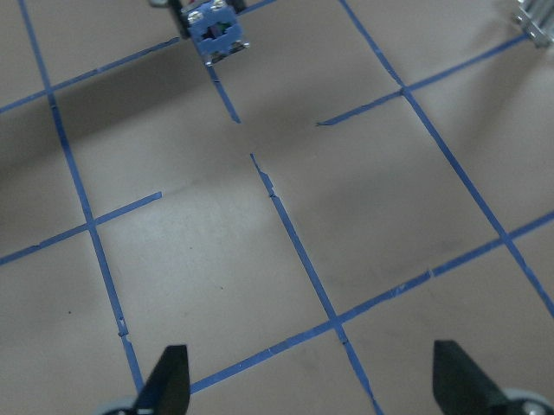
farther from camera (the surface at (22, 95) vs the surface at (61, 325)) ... The surface at (22, 95).
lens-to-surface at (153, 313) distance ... 20 inches.
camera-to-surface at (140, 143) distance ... 23 inches.
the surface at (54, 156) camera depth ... 23 inches.
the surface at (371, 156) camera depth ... 22 inches.
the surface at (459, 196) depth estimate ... 21 inches.
